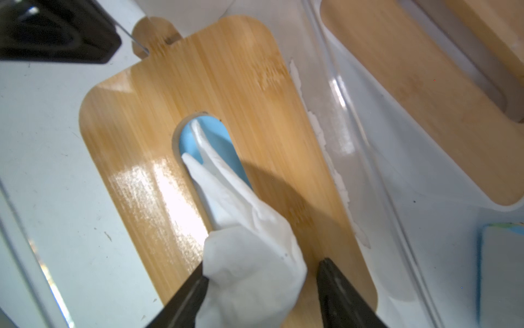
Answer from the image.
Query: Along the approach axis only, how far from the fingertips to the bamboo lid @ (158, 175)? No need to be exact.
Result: 19 mm
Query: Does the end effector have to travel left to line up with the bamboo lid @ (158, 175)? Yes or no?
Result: yes
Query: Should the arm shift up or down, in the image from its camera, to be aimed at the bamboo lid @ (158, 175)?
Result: up
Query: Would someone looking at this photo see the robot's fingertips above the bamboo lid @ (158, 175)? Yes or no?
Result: no
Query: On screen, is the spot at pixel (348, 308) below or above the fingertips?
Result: below
